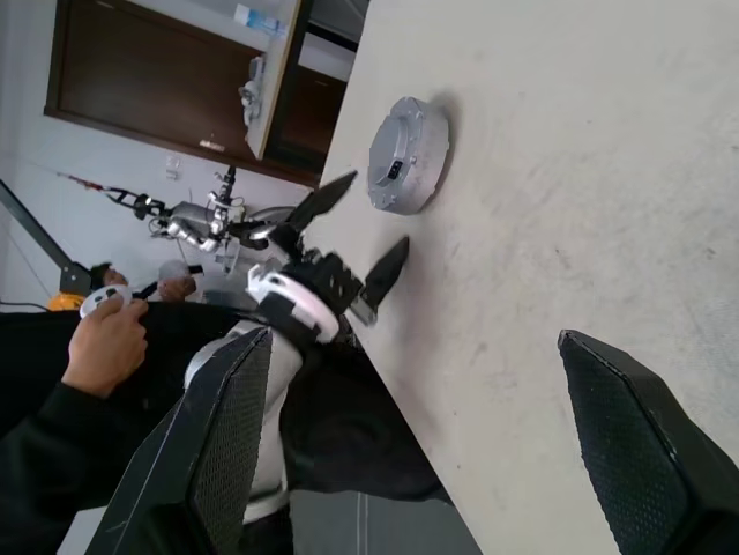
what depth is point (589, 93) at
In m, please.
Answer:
Around 0.225 m.
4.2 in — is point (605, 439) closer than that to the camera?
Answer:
Yes.
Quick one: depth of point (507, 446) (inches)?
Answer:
Around 9.2 in.
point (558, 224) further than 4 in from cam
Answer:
Yes.
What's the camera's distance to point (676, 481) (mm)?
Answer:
Around 64 mm.
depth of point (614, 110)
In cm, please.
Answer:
Around 20.9 cm.
